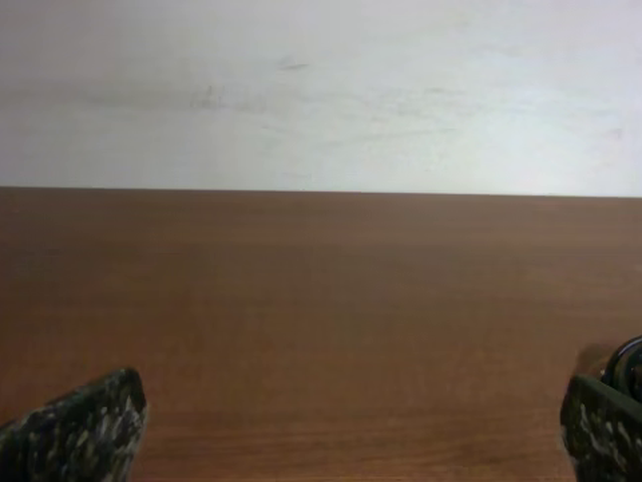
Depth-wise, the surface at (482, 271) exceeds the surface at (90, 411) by 14.6 inches.
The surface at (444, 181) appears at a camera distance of 24.3 inches.
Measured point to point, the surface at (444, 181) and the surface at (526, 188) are 4.9 inches apart.
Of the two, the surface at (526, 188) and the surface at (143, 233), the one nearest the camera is the surface at (143, 233).
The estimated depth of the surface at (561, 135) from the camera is 22.7 inches.
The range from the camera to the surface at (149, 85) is 22.3 inches.
